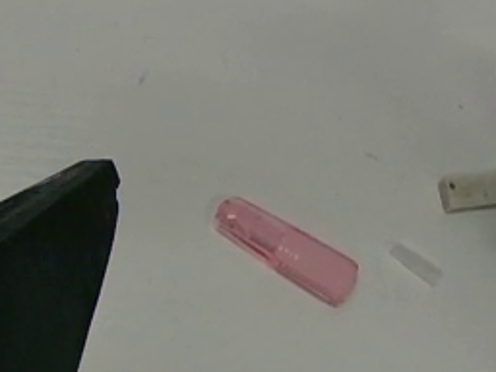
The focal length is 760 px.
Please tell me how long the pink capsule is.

I'd put the pink capsule at 8.6 centimetres.

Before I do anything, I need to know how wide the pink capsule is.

My estimate is 2.6 centimetres.

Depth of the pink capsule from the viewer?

Close to 41.0 centimetres.

